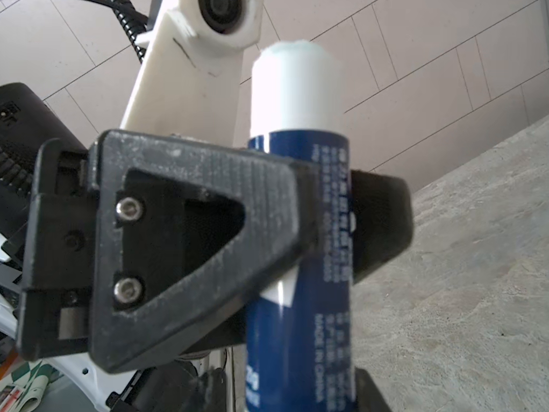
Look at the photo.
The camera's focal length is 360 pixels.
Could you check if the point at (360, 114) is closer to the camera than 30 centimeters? no
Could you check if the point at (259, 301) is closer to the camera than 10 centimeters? yes
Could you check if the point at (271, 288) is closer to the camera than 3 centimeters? no
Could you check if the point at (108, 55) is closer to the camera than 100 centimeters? yes
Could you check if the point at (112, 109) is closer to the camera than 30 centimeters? no
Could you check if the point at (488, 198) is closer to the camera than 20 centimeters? no
